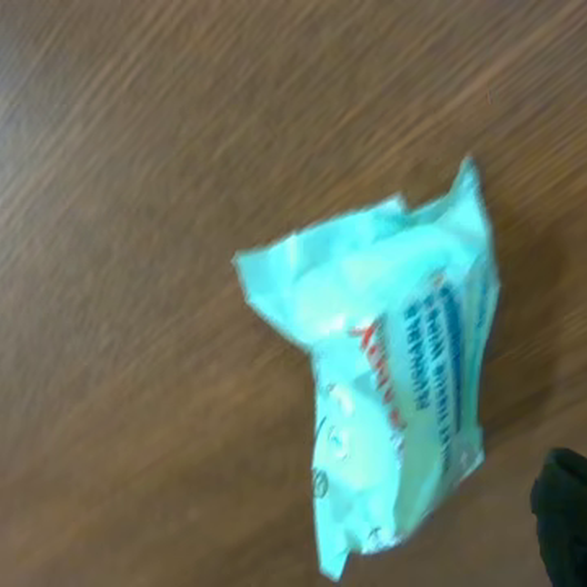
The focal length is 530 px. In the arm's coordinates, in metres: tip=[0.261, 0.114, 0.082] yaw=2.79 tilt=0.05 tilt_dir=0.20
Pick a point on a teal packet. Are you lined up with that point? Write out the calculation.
Teal packet: pixel (372, 287)
Spot straight below the gripper: (283, 345)
Offset right in the picture ≈ 0.023 m
Offset up in the picture ≈ 0.014 m
Picture right, in the arm's axes = (cos(yaw), sin(yaw)) = (cos(2.79), sin(2.79)) = (-0.939, 0.344)
Picture up, in the arm's axes = (-sin(yaw), cos(yaw)) = (-0.344, -0.939)
Move = offset right · picture right + offset up · picture up = 0.023 · (-0.939, 0.344) + 0.014 · (-0.344, -0.939) = (-0.026, -0.005) m
Target = tip + move = (0.261, 0.114) + (-0.026, -0.005) = (0.235, 0.109) m
Distance to move = √((-0.026)² + (-0.005)²) = 0.026 m
Lined up (within 0.02 m)? 0.026 ≥ 0.02, so no
